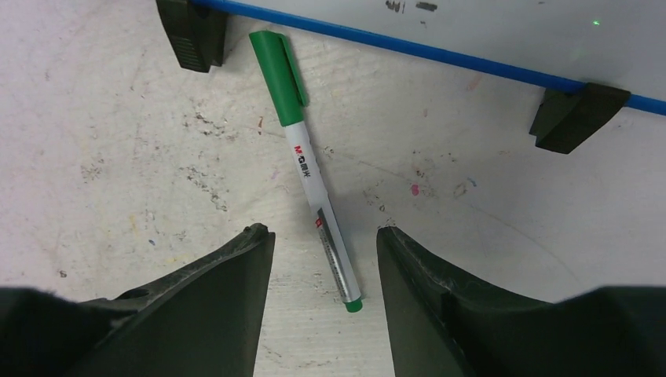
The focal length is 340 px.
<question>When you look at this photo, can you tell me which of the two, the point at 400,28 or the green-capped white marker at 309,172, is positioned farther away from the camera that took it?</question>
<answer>the green-capped white marker at 309,172</answer>
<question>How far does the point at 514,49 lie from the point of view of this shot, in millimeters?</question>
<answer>about 109 mm</answer>
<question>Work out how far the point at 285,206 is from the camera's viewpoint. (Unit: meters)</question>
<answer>about 0.175 m</answer>
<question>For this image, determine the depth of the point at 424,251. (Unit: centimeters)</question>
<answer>about 10.5 cm</answer>
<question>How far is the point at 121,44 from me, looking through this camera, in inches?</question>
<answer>about 6.5 in</answer>
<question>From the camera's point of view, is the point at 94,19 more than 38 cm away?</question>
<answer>nope</answer>
